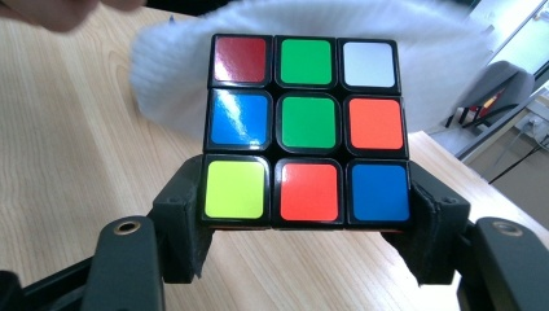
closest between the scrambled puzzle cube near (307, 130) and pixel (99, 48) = The scrambled puzzle cube near (307, 130)
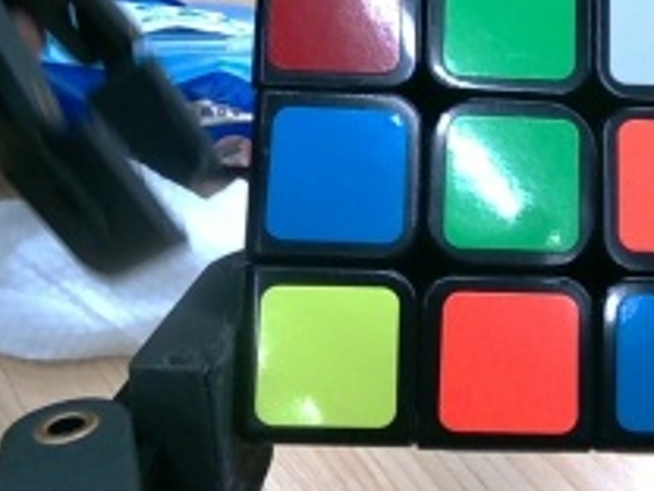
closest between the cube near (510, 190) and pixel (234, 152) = The cube near (510, 190)
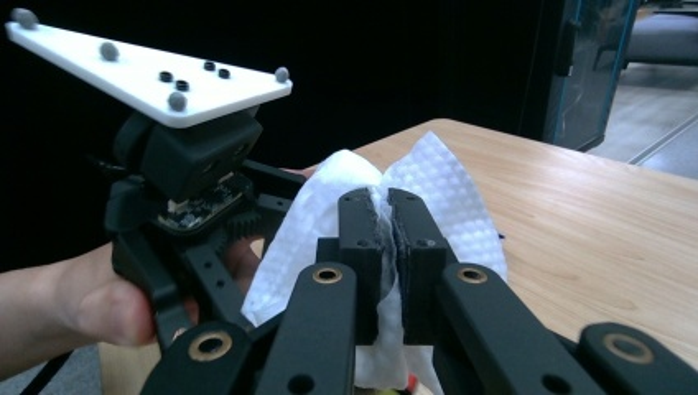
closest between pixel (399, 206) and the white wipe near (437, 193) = Pixel (399, 206)
